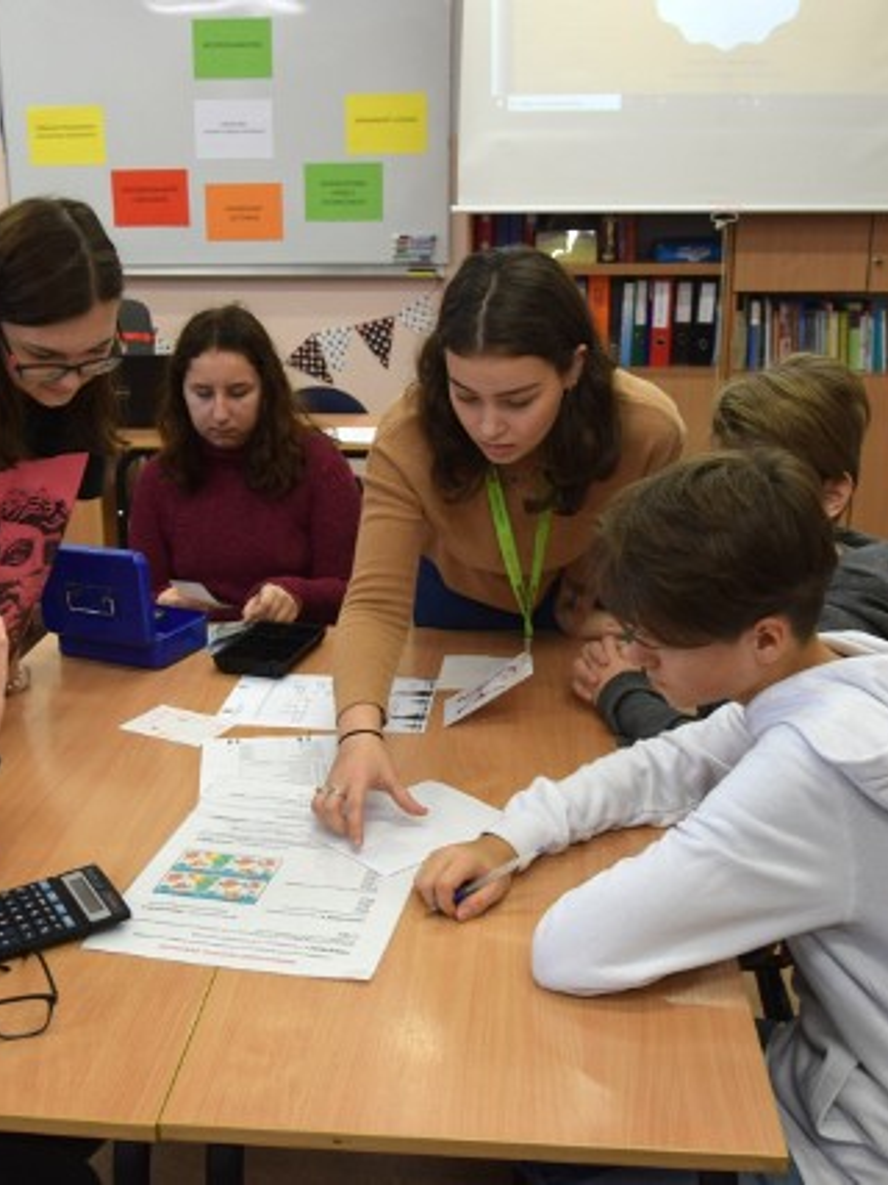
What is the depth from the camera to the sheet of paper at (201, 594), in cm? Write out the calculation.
Opposite edges: (170, 591), (225, 603)
Physical size across the view ≈ 10.8 cm
Size in the image = √((225 - 170)² + (603 - 591)²) = 56 px
Focal length ≈ 1330 px
Distance from the camera = focal length · physical size / size in the image = 1330 · 10.8 / 56 = 256.5 cm
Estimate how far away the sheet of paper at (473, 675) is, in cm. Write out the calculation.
Opposite edges: (441, 661), (511, 659)
Physical size across the view ≈ 10.8 cm
Size in the image = √((511 - 441)² + (661 - 659)²) = 70 px
Distance from the camera = focal length · physical size / size in the image = 1330 · 10.8 / 70 = 205.2 cm
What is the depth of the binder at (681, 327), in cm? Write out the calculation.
Opposite edges: (685, 280), (678, 365)
Physical size across the view ≈ 33.2 cm
Size in the image = √((685 - 678)² + (365 - 280)²) = 85 px
Distance from the camera = focal length · physical size / size in the image = 1330 · 33.2 / 85 = 519.5 cm
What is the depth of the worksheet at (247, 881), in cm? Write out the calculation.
Opposite edges: (125, 889), (395, 930)
Physical size across the view ≈ 28.4 cm
Size in the image = √((395 - 125)² + (930 - 889)²) = 273 px
Distance from the camera = focal length · physical size / size in the image = 1330 · 28.4 / 273 = 138.4 cm
